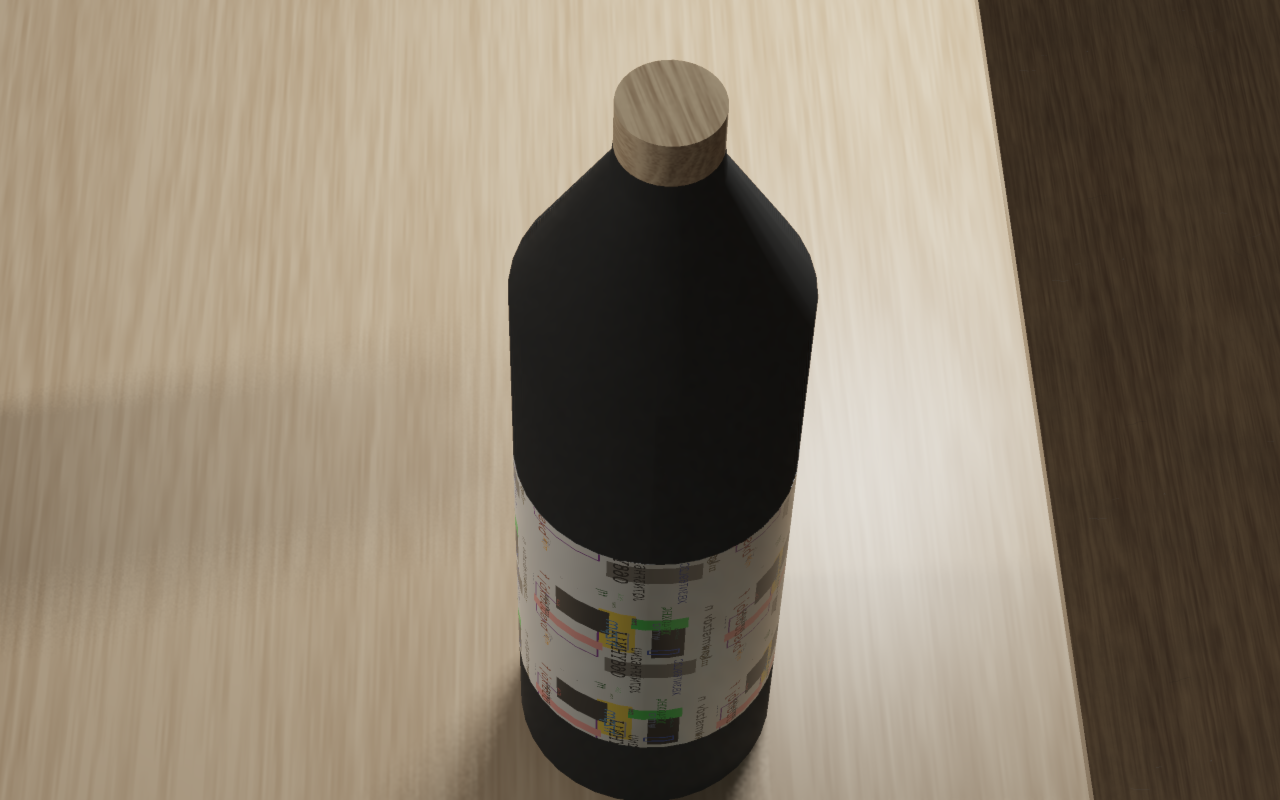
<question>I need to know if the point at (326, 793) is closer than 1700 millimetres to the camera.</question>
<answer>Yes</answer>
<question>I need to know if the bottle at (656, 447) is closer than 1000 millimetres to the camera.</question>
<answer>Yes</answer>
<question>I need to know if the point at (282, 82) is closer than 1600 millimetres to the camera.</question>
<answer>Yes</answer>
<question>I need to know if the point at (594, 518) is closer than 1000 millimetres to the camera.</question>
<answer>Yes</answer>
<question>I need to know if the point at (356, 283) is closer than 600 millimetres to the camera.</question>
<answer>No</answer>
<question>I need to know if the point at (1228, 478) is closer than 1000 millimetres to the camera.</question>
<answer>No</answer>
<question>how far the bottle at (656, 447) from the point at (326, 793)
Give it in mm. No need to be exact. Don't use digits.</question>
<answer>Two hundred forty-two millimetres</answer>
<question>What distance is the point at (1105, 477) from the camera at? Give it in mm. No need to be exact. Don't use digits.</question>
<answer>Two thousand eleven millimetres</answer>
